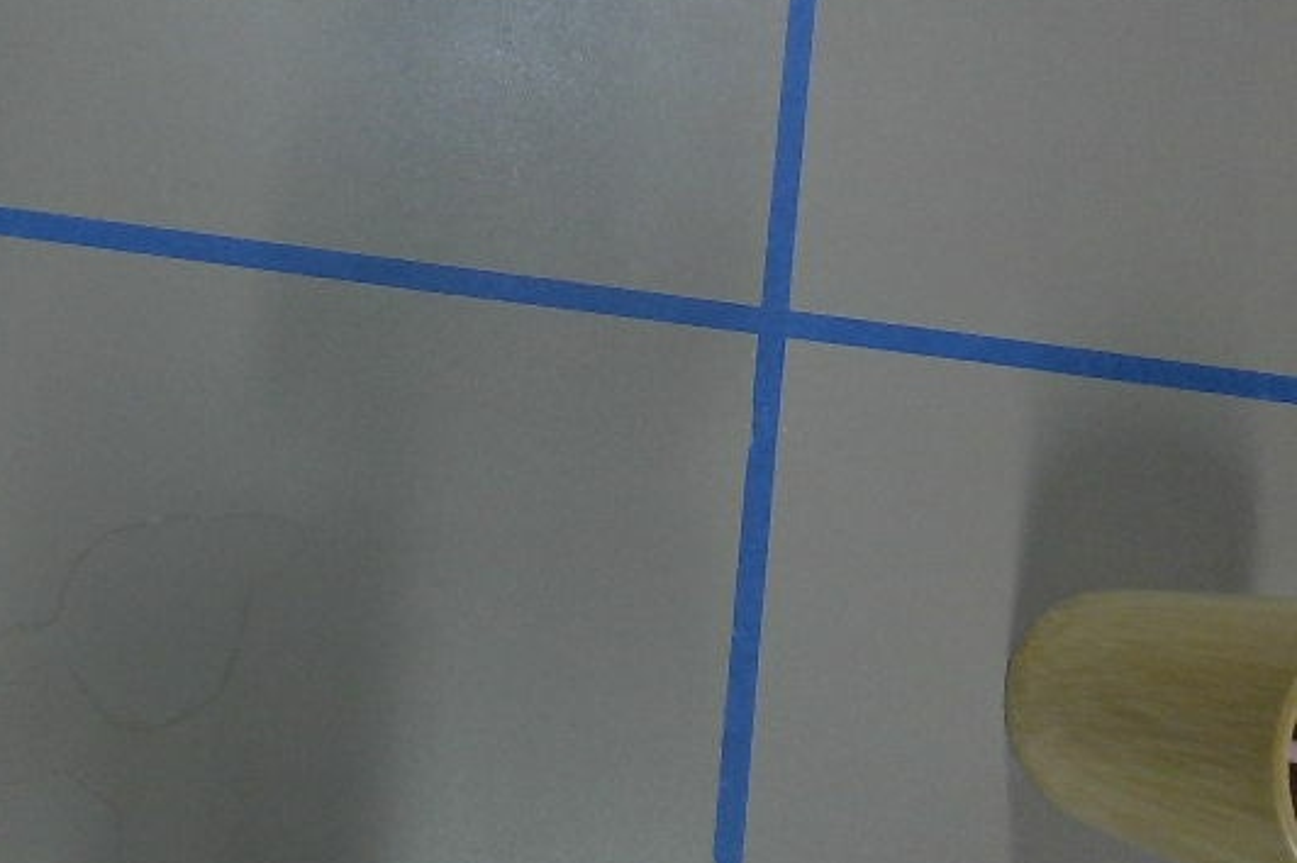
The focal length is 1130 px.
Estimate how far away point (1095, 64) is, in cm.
42.7
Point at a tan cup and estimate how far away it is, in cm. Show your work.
Location: (1147, 700)
Edge pixels: (1151, 593), (1151, 849)
Size in the image = 849 - 593 = 256 px
Real size: about 7.4 cm
Distance = focal length * real size / size in the image = 1130 * 7.4 / 256 = 32.7 cm
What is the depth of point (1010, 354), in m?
0.406
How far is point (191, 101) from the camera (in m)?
0.404
